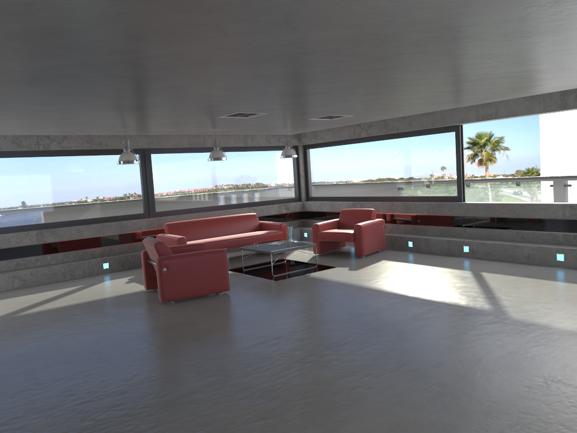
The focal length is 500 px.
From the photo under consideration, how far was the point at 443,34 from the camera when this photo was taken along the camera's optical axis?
3.55 m

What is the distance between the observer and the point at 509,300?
20.2 ft

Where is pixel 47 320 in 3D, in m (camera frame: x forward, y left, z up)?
(6.61, 3.18, -1.37)

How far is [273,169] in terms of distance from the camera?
42.2 feet

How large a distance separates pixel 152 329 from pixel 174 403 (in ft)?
7.02

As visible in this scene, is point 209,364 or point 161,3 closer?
point 161,3

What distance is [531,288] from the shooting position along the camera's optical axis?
669 centimetres

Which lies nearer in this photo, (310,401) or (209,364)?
(310,401)

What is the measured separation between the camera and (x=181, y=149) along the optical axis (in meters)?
11.2

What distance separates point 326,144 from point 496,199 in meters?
4.25

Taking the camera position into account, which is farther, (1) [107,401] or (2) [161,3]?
(1) [107,401]

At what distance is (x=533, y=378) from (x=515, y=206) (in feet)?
17.8

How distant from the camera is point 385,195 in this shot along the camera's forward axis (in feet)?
37.1

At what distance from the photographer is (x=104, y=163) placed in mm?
10242

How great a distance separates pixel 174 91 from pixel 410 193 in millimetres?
6847

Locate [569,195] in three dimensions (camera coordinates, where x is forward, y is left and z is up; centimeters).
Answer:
(1035, -582, 44)

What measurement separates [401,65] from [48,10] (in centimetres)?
302

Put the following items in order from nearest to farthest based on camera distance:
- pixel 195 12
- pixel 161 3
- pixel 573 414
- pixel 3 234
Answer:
pixel 161 3 < pixel 195 12 < pixel 573 414 < pixel 3 234

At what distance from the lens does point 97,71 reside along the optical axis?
158 inches

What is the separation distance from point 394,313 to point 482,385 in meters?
2.07

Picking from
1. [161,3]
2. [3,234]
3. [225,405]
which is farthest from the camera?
[3,234]

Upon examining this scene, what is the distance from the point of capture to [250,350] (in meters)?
4.97

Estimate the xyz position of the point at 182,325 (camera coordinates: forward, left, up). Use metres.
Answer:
(5.98, 1.27, -1.31)
